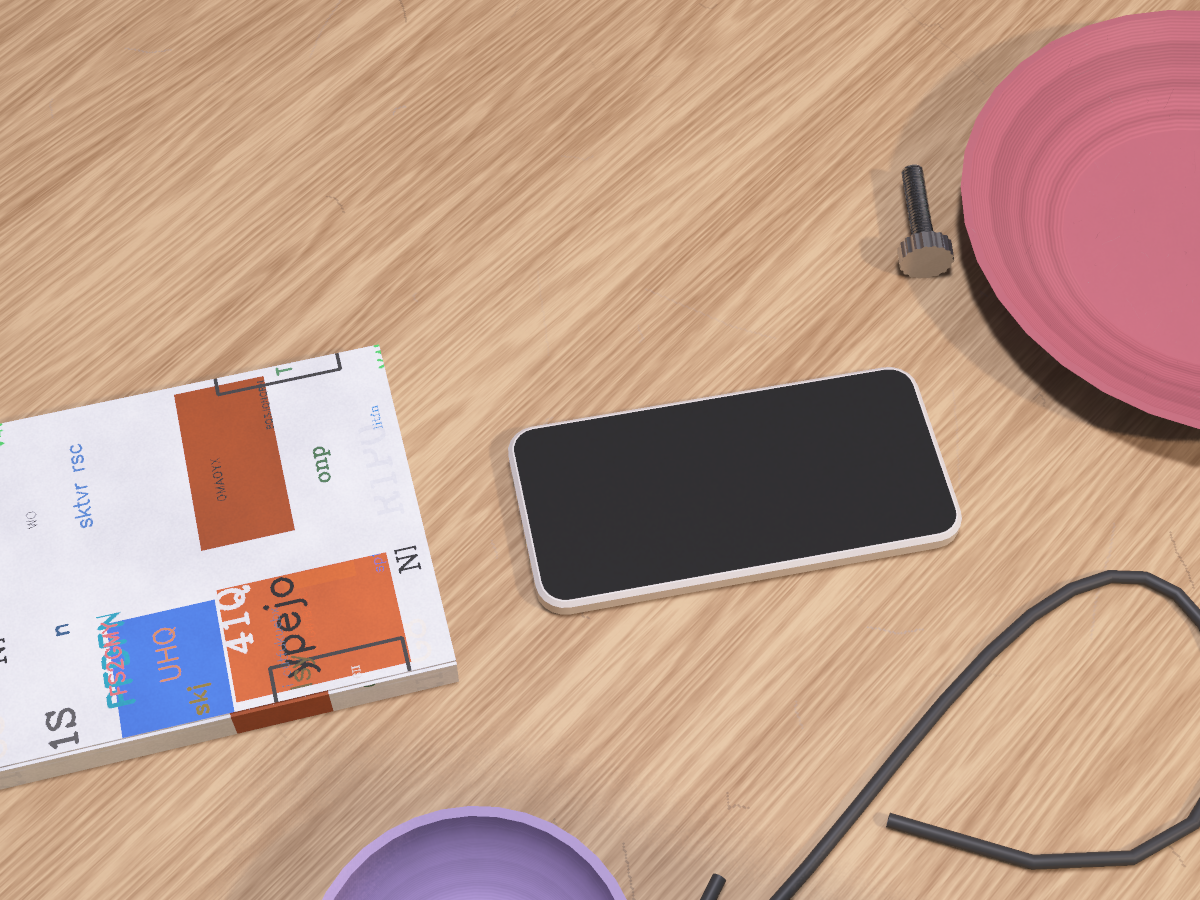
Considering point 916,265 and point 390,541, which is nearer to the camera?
point 390,541

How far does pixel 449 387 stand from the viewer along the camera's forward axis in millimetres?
648

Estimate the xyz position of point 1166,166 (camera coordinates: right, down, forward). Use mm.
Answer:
(208, -104, 695)

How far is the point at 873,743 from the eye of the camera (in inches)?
22.97

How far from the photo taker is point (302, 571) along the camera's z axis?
0.596m

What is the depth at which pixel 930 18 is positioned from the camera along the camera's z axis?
736 mm

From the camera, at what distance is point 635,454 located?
0.626 metres

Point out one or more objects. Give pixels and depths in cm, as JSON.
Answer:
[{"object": "bolt", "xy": [923, 241], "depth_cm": 65.8}]

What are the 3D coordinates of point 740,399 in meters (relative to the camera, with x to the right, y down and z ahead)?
(0.047, -0.017, 0.637)

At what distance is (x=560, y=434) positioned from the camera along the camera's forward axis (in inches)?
24.77

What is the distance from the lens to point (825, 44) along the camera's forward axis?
2.392ft

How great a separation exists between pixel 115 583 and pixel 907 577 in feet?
0.827

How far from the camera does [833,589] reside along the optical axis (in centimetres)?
61.0

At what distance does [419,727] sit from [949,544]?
182mm

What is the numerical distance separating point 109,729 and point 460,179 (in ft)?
0.794

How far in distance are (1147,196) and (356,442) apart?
0.986 ft

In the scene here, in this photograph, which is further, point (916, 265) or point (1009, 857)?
point (916, 265)
